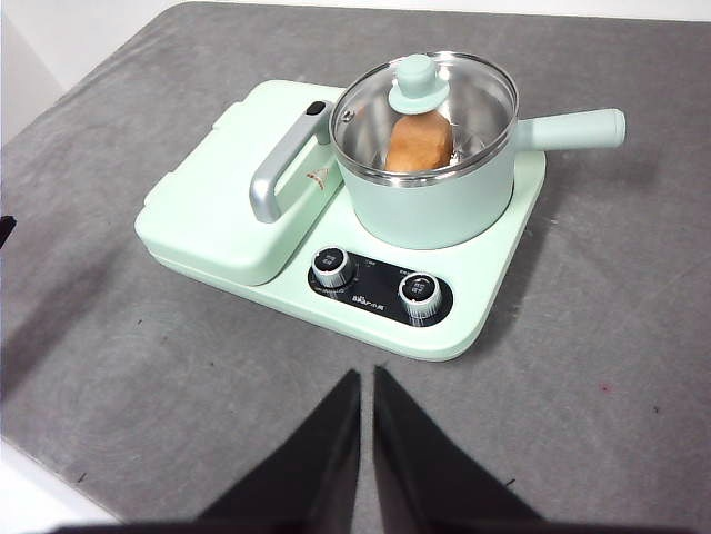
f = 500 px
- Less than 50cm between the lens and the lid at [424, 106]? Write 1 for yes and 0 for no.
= 1
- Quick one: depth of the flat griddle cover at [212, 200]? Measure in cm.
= 48.8
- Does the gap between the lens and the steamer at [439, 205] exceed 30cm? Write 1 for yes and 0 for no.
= 1
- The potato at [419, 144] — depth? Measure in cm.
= 40.5
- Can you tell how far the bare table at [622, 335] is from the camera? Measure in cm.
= 41.4
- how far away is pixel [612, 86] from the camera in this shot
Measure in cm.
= 59.4
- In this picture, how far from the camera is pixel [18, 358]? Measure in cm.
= 53.6
